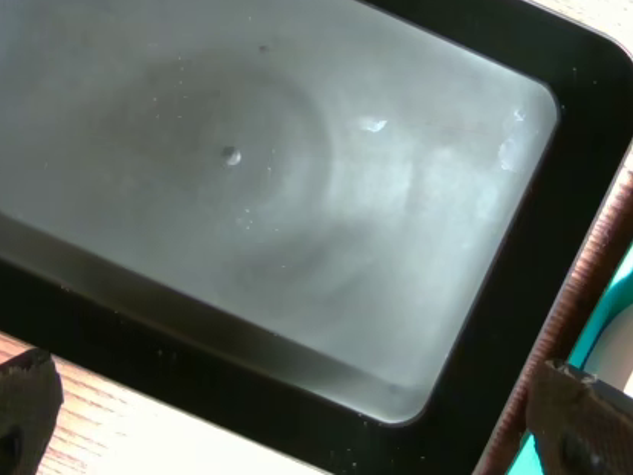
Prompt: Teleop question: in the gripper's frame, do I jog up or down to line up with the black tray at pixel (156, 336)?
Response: down

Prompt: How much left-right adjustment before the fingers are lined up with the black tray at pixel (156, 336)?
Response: 2.4 in left

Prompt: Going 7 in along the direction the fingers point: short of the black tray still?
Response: no

